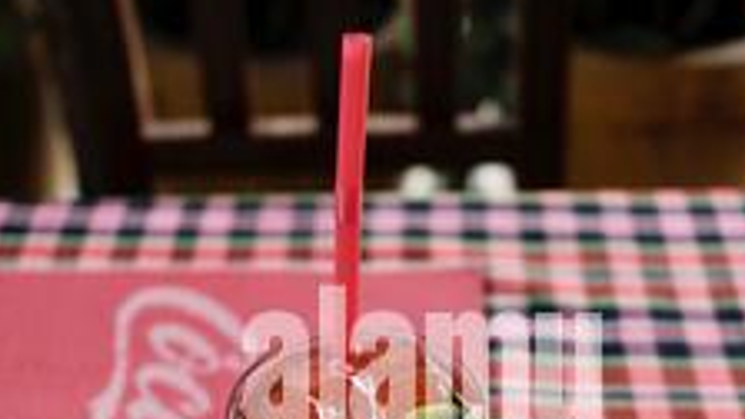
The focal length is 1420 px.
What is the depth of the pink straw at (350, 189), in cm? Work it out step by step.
Opposite edges: (362, 32), (346, 344)
Actual span: about 13.6 cm
Span in pixels = sqrt((362 - 346)^2 + (344 - 32)^2) = 312 px
Depth = focal length * actual span / span in pixels = 1420 * 13.6 / 312 = 61.9 cm
